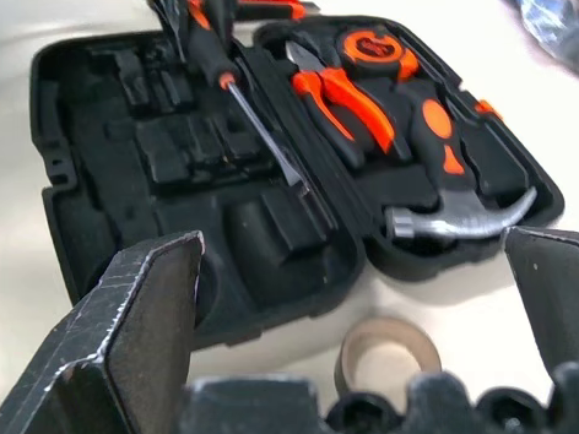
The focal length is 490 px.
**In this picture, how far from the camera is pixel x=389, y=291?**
24.7 centimetres

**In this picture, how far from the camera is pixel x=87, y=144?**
28.8 centimetres

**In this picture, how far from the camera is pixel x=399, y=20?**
46.5 centimetres

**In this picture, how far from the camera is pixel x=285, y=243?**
24.6 centimetres

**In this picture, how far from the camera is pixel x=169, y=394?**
7.4 centimetres

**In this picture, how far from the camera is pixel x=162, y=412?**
7.0 centimetres

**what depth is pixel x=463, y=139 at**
31.0 centimetres

